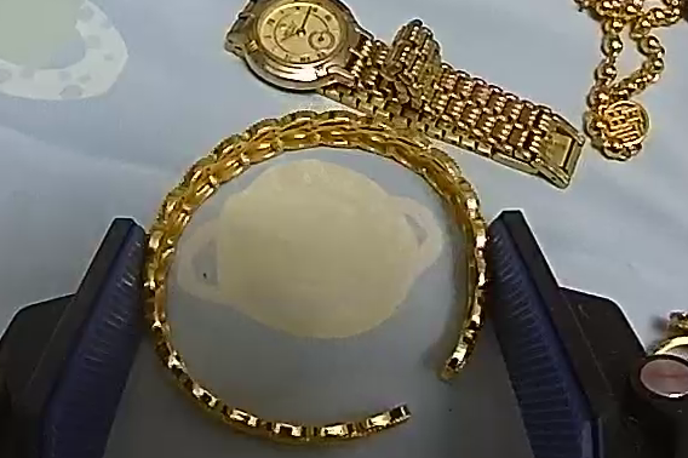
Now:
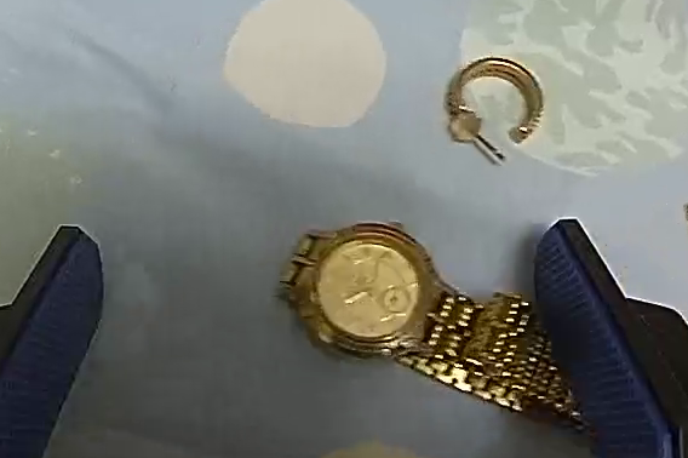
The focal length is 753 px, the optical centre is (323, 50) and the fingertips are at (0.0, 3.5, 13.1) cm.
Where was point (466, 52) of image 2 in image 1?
out of view
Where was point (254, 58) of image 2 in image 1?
out of view
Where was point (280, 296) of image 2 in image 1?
[229, 43]
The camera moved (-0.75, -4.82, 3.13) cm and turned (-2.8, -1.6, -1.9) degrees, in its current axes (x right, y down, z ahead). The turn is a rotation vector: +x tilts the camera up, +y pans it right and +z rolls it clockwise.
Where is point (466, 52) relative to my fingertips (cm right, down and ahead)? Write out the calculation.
Same point in image 1: out of view, so can't triangulate
Depth by eye ~ 14.1 cm
Right of the camera = (x - centre x) * depth / focal length = (466 - 323) * 14.1 / 753 = 2.7 cm
Down from the camera = (y - centre y) * depth / focal length = (52 - 50) * 14.1 / 753 = 0.0 cm
From the fingertips = (right, down, depth) - fingertips = (2.7, 0.0, 14.1) - (0.0, 3.5, 13.1) = (2.7, -3.5, 1.0) cm
Would closing now pinch that exact spot? no
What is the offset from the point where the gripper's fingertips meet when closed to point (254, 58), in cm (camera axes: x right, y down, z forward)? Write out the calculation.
Same point in image 1: out of view, so can't triangulate
Depth by eye ~ 13.9 cm
Right of the camera = (x - centre x) * depth / focal length = (254 - 323) * 13.9 / 753 = -1.3 cm
Down from the camera = (y - centre y) * depth / focal length = (58 - 50) * 13.9 / 753 = 0.1 cm
From the fingertips = (right, down, depth) - fingertips = (-1.3, 0.1, 13.9) - (0.0, 3.5, 13.1) = (-1.3, -3.4, 0.8) cm
Would closing now pinch that exact spot? no
